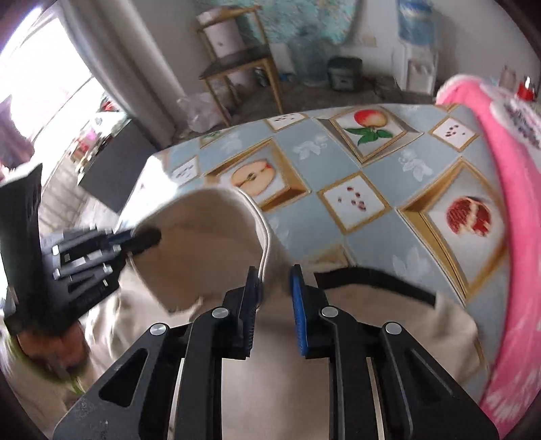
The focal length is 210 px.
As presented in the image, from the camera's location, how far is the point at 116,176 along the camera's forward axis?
105.5 cm

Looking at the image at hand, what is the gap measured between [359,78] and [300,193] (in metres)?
1.256

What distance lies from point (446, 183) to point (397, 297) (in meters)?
0.150

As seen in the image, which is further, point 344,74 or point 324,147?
point 344,74

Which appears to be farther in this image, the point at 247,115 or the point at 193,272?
the point at 247,115

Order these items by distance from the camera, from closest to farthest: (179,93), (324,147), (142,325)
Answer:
(142,325)
(324,147)
(179,93)

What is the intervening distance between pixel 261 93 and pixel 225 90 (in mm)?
276

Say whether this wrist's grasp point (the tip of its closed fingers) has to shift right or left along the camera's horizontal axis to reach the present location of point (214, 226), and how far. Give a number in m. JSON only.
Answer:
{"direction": "left", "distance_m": 0.054}

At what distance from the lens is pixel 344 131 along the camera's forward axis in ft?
0.895

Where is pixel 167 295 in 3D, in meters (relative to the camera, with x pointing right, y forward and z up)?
(-0.103, 0.169, -0.070)

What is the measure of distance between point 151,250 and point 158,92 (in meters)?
1.624

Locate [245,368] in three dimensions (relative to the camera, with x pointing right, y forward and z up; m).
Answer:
(-0.026, 0.146, -0.126)

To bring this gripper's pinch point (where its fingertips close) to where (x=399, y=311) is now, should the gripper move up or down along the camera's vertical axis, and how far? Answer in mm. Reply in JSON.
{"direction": "down", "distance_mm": 36}

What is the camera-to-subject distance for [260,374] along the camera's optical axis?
5.49 inches

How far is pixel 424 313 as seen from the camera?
12.2 centimetres

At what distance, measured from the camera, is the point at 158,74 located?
101.3 centimetres

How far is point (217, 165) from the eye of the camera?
0.313 meters

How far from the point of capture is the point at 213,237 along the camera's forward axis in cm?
17.9

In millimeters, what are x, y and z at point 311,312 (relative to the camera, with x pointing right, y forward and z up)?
(15, 79, -37)

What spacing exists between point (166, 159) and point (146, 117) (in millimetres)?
1146

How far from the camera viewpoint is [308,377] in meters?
0.127

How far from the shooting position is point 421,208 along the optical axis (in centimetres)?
18.6

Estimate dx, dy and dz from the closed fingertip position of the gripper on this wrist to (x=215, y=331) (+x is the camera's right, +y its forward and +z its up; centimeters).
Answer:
(-2.3, -6.3, -0.3)

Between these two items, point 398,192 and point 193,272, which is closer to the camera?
point 193,272

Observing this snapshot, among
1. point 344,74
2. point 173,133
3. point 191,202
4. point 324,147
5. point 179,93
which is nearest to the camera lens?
point 191,202

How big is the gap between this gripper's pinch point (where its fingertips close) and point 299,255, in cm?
7.8

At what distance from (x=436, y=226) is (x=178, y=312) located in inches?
10.73
